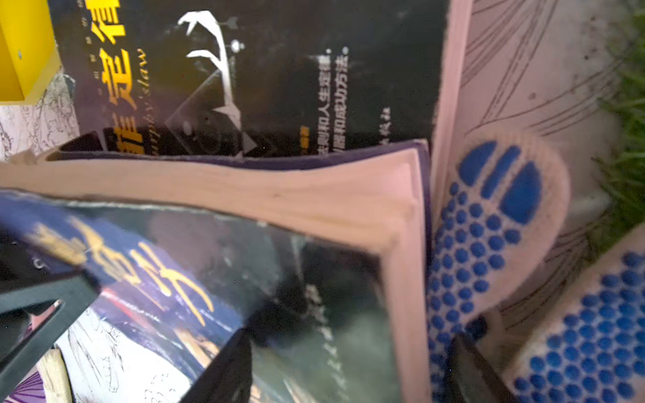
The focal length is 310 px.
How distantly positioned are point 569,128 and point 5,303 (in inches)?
9.23

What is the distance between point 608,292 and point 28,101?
1.678 feet

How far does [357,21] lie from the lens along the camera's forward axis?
0.266 feet

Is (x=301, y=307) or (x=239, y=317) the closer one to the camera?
(x=301, y=307)

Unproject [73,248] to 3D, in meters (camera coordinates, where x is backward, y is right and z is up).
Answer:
(-0.150, -0.109, -0.018)

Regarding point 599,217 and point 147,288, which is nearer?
point 599,217

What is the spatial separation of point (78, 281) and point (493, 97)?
19.9 centimetres

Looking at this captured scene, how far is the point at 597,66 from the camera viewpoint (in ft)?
0.282

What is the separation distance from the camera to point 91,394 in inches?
20.04

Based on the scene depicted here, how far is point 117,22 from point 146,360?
1.043 feet

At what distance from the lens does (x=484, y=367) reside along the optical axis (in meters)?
0.076

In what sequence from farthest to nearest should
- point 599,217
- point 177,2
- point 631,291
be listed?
point 177,2
point 599,217
point 631,291

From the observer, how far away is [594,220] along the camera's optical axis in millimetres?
96

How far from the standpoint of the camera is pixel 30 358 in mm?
170

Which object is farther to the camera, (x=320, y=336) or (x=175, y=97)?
(x=175, y=97)

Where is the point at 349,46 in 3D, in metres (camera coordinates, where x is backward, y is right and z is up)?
(-0.085, 0.008, 0.041)

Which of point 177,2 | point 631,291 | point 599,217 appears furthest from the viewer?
point 177,2

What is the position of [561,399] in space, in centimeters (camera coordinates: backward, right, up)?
(-8.3, 6.2, -4.8)

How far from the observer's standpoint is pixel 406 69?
7.7 cm

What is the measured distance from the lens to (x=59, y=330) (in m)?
0.171

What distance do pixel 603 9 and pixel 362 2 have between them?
7.2 cm

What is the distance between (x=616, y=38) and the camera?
82 millimetres

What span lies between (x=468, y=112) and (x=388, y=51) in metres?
0.049
